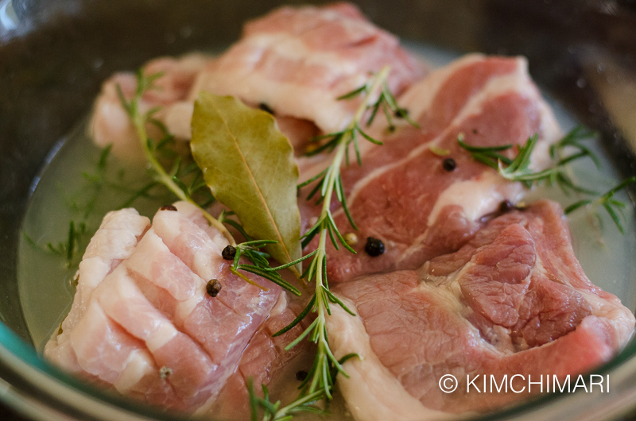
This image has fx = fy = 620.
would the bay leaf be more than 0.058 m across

Nope

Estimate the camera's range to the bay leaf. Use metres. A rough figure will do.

Somewhere near 0.18 m.

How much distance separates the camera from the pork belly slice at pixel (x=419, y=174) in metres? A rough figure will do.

About 0.21 m from the camera.

